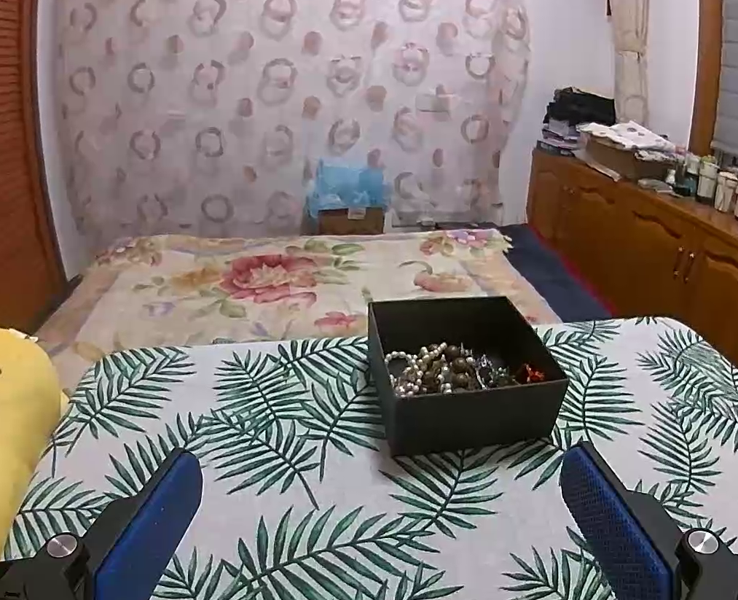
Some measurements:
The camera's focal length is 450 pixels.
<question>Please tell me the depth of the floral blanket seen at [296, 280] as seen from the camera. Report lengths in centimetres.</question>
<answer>approx. 120.3 centimetres</answer>
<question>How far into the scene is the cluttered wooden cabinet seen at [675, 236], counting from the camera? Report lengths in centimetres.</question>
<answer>approx. 131.4 centimetres</answer>
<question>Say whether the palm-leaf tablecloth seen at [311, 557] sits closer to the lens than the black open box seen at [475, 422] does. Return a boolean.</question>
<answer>true</answer>
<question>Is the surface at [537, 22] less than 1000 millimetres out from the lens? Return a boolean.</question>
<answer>false</answer>
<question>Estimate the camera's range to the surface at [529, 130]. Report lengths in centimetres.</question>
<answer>approx. 214.8 centimetres</answer>
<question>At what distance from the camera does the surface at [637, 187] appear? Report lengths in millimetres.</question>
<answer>approx. 1496 millimetres</answer>
